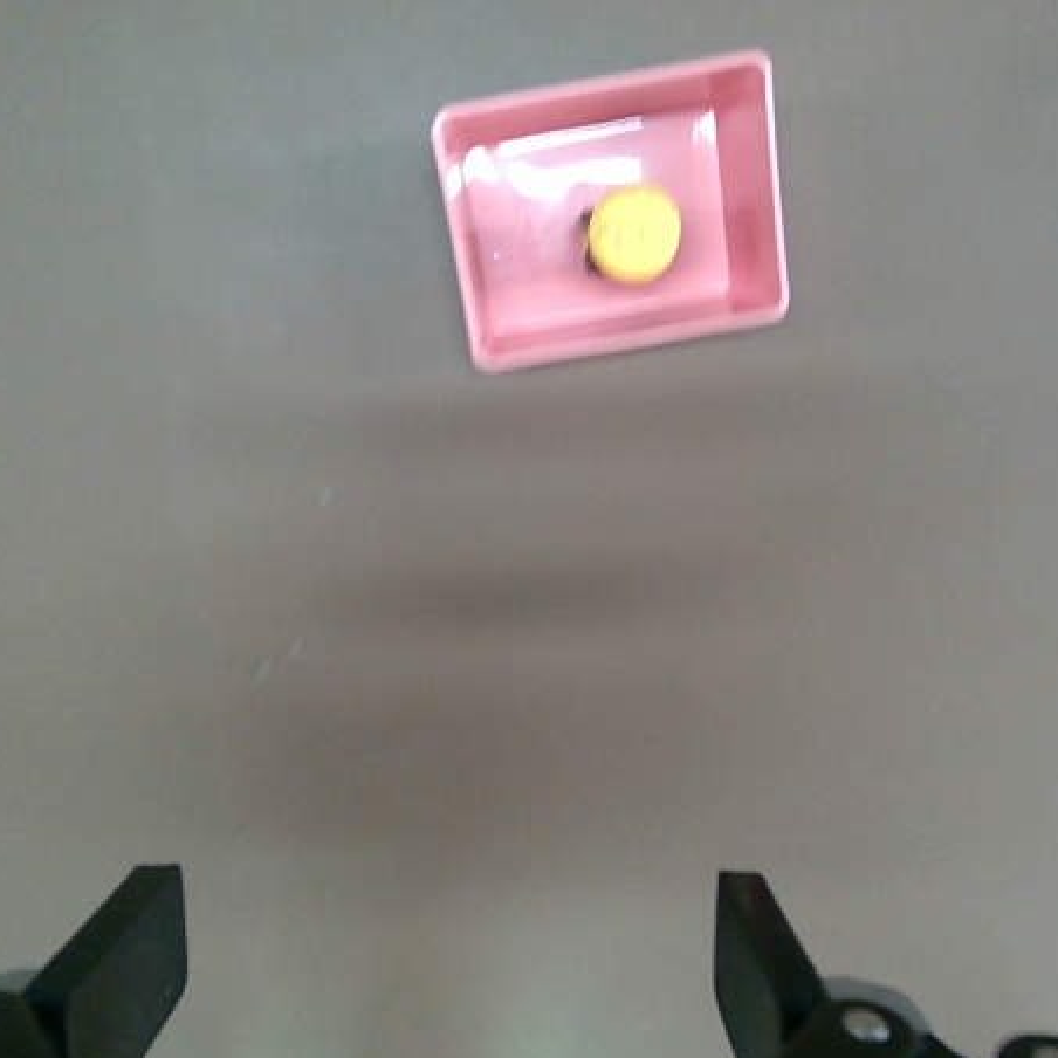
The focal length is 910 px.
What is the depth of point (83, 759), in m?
0.542
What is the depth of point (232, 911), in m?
0.578
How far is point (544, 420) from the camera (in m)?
0.489
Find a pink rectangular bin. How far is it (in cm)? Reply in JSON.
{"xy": [530, 157], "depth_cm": 44.8}
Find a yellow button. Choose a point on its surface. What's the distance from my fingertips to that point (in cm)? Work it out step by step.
Where the fingertips would meet: pixel (458, 895), depth ~ 16.4 cm
Yellow button: pixel (635, 221), depth ~ 38.4 cm
Forward = object depth - fingertip depth = 38.4 - 16.4 = 22.0 cm
Right of the fingertips ~ 6.0 cm
Down from the fingertips ~ -20.6 cm
Straight-line distance = sqrt(forward**2 + right**2 + down**2) = sqrt(22.0**2 + 6.0**2 + (-20.6)**2) = 30.7 cm
